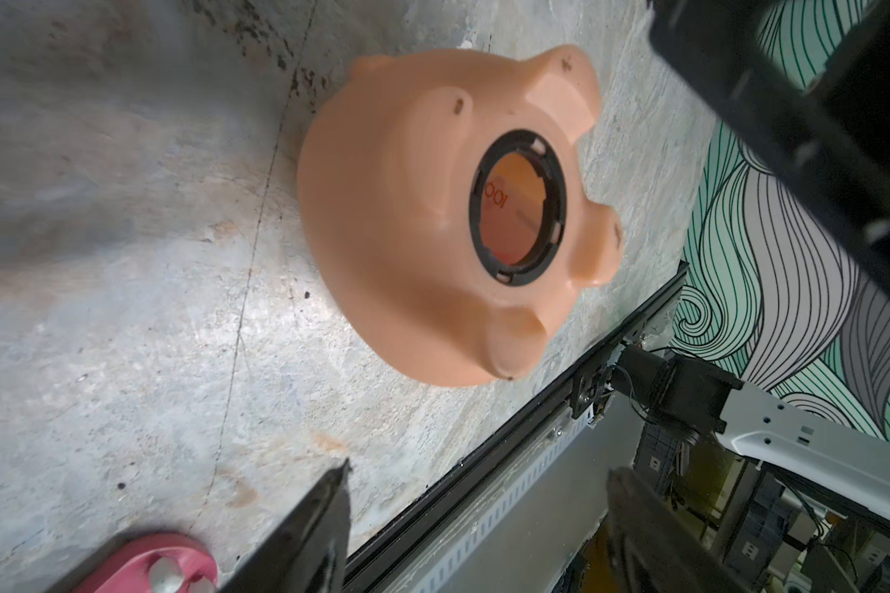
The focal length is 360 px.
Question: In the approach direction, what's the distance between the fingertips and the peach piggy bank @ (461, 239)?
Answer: 3.0 centimeters forward.

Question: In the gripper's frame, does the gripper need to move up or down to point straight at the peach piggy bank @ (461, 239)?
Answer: Up.

